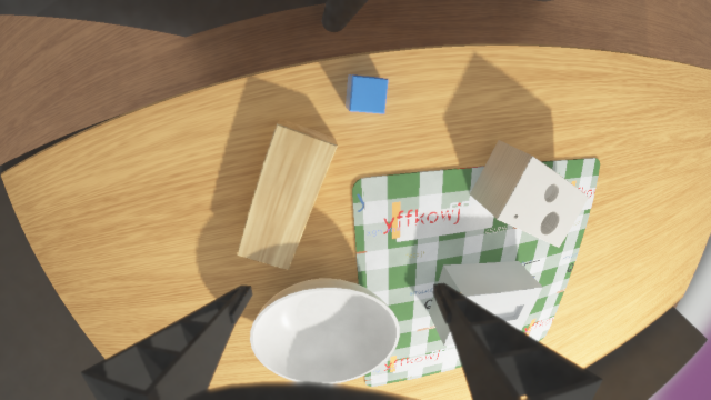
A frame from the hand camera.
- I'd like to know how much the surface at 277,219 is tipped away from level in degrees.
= 0
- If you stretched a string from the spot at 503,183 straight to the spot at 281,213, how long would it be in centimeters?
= 19.7
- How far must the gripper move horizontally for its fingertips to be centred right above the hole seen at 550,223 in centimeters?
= 21.4
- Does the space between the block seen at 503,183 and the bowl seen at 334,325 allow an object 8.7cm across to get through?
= Yes.
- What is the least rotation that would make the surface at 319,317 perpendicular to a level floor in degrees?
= 90
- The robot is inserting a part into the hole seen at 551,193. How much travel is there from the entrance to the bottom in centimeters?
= 0.9
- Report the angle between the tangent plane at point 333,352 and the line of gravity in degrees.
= 42
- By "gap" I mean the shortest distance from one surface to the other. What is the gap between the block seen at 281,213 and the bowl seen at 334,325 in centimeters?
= 1.5
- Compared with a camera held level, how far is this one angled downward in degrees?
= 65
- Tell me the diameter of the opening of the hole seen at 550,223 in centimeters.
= 2.6
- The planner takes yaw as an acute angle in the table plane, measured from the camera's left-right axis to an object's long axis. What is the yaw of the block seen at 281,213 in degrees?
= 67
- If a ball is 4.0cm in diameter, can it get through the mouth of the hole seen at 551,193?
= No.
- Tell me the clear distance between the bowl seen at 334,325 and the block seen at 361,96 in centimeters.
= 14.7
